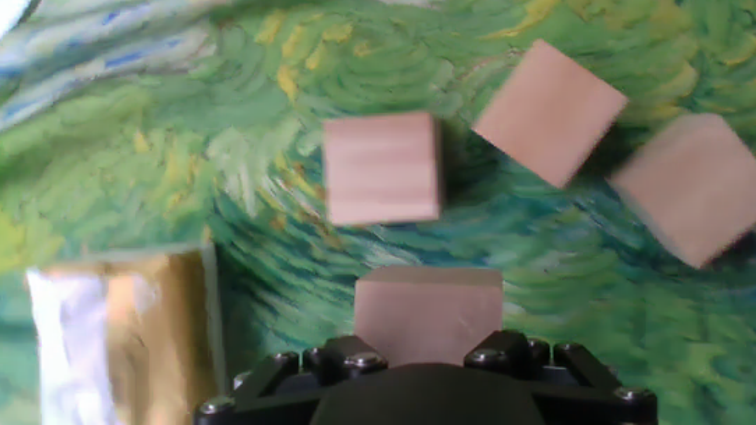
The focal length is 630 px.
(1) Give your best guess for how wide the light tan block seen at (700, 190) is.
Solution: 6.5 centimetres
